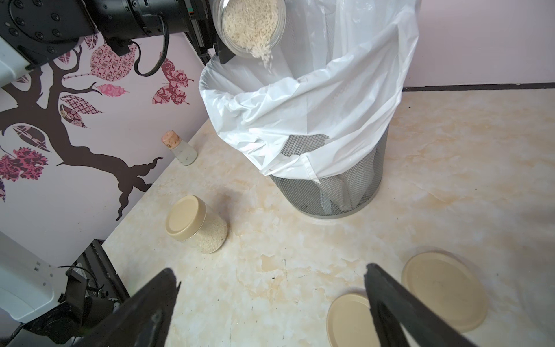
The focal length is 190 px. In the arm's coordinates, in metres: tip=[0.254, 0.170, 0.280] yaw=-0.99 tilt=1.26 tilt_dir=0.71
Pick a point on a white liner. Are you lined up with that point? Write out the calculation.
White liner: pixel (315, 105)
Where the gripper would land, going straight down: (342, 338)
Offset right in the image ≈ 0.041 m, ignoring height (the point only appears left of the landing spot because of the viewpoint)
Offset up in the image ≈ 0.128 m
Image right, in the arm's axes = (cos(yaw), sin(yaw)) = (cos(-0.99), sin(-0.99)) = (0.549, -0.836)
Image up, in the arm's axes = (-sin(yaw), cos(yaw)) = (0.836, 0.549)
Move = offset right × image right + offset up × image up = 0.041 × (0.549, -0.836) + 0.128 × (0.836, 0.549) = (0.130, 0.036) m
Goal = tip + move = (0.254, 0.170) + (0.130, 0.036) = (0.384, 0.206) m
Length of the move = √(0.130² + 0.036²) = 0.135 m
Lined up (within 0.02 m)? 0.135 ≥ 0.02, so no
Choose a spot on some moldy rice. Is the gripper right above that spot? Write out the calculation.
Moldy rice: pixel (249, 23)
Where the gripper would land, going straight down: (342, 338)
Offset right in the image ≈ -0.007 m
Offset up in the image ≈ 0.245 m
Image right, in the arm's axes = (cos(yaw), sin(yaw)) = (cos(-0.99), sin(-0.99)) = (0.549, -0.836)
Image up, in the arm's axes = (-sin(yaw), cos(yaw)) = (0.836, 0.549)
Move = offset right × image right + offset up × image up = -0.007 × (0.549, -0.836) + 0.245 × (0.836, 0.549) = (0.201, 0.140) m
Goal = tip + move = (0.254, 0.170) + (0.201, 0.140) = (0.455, 0.310) m
Length of the move = √(0.201² + 0.140²) = 0.245 m
Lined up (within 0.02 m)? 0.245 ≥ 0.02, so no
